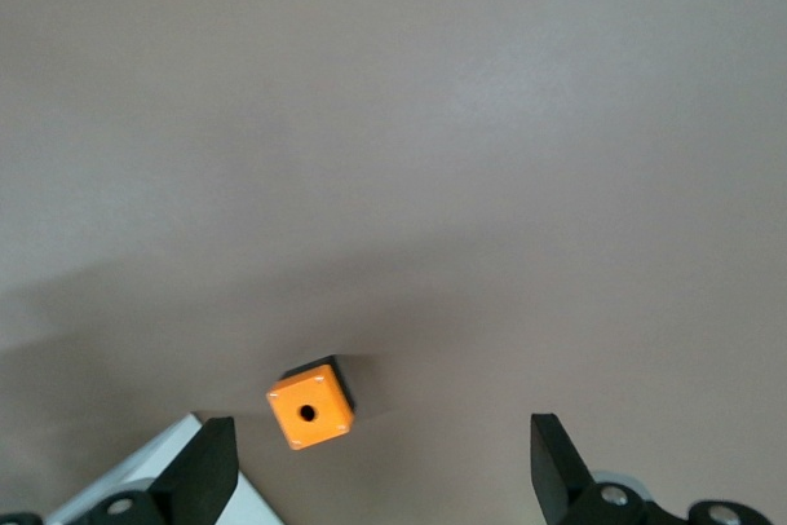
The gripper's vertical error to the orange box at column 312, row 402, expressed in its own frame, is 173 millimetres down.
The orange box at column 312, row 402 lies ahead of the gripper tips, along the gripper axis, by 398 millimetres.
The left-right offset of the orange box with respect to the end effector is 107 millimetres to the left.
